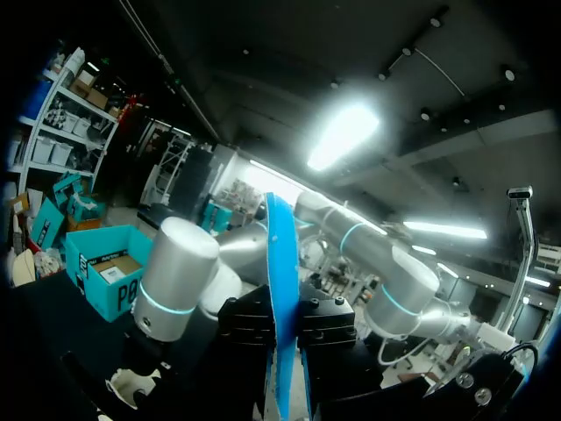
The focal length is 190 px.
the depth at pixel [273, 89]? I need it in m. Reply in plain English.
Seen from the camera, pixel [273, 89] lies at a depth of 2.57 m.
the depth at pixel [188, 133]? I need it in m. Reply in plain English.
Seen from the camera, pixel [188, 133] lies at a depth of 4.28 m.
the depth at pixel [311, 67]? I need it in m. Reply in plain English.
Seen from the camera, pixel [311, 67] lies at a depth of 1.83 m.
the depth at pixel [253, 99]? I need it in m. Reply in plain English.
Seen from the camera, pixel [253, 99] lies at a depth of 3.12 m.
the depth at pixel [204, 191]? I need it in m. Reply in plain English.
Seen from the camera, pixel [204, 191] lies at a depth of 1.85 m.
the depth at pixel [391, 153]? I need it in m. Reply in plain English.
Seen from the camera, pixel [391, 153] lies at a depth of 2.62 m.
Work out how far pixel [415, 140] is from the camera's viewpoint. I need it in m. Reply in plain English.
In camera coordinates, pixel [415, 140] has a depth of 2.00 m.
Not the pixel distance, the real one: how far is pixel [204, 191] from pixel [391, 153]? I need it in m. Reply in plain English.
The real-world distance between pixel [204, 191] and pixel [391, 153] is approximately 2.85 m.
